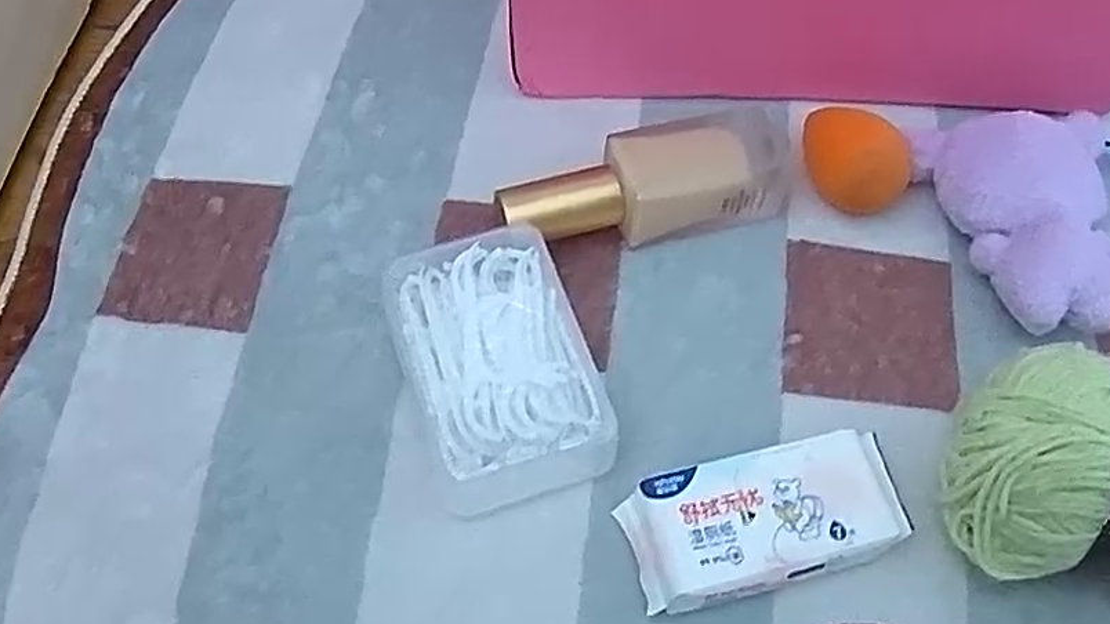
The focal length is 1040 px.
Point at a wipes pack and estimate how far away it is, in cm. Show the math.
Location: (760, 519)
Endpoints: (633, 553), (894, 486)
Apparent size = √((894 − 633)² + (553 − 486)²) = 269 px
Physical size ≈ 8.6 cm
Distance = focal length × physical size ÷ apparent size = 1040 × 8.6 ÷ 269 = 33.2 cm
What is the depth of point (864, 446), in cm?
33.2
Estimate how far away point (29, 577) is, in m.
0.31
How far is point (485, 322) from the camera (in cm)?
33.1
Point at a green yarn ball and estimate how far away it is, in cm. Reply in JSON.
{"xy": [1107, 463], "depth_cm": 28.6}
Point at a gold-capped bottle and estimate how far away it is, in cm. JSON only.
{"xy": [652, 193], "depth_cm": 37.5}
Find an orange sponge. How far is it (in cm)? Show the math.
Location: (853, 171)
Endpoints: (801, 161), (914, 161)
Apparent size = 914 − 801 = 113 px
Physical size ≈ 4.5 cm
Distance = focal length × physical size ÷ apparent size = 1040 × 4.5 ÷ 113 = 41.4 cm
